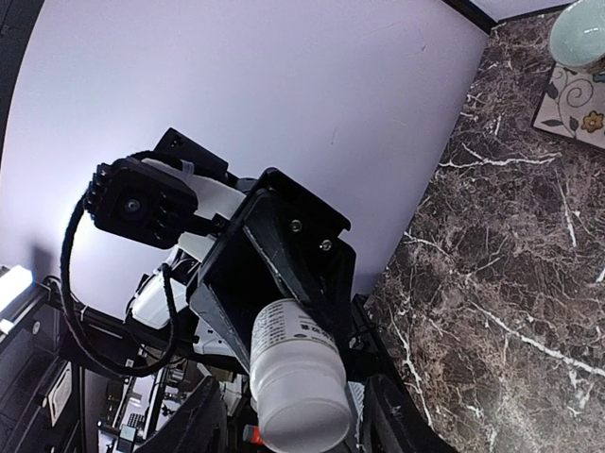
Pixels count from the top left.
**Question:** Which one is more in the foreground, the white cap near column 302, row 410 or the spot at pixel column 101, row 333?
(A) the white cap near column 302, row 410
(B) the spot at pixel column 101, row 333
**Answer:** A

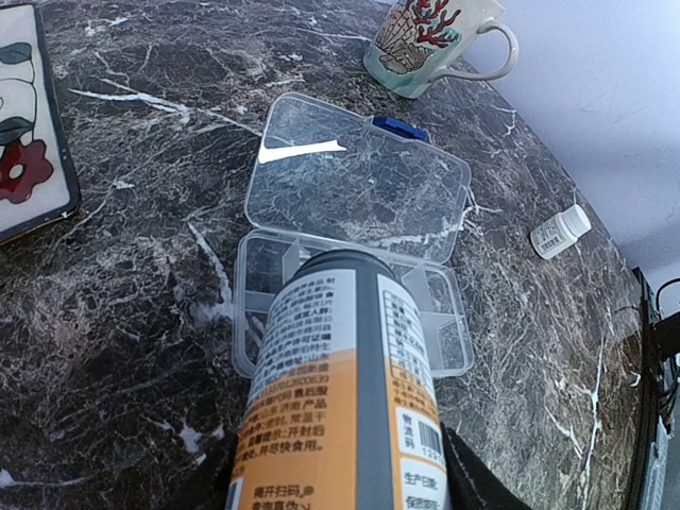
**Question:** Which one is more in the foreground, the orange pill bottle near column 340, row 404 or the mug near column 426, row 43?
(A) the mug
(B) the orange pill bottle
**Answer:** B

